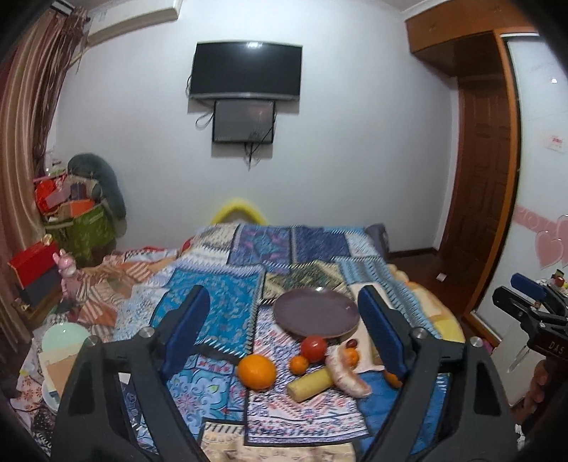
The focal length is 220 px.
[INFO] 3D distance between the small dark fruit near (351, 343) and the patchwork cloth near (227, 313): 26.3 cm
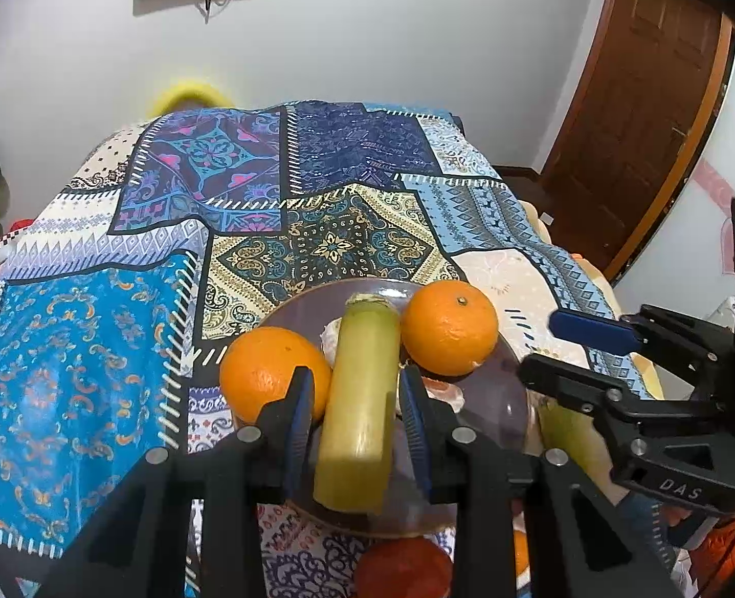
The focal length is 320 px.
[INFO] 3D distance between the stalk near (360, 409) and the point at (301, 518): 7.7 cm
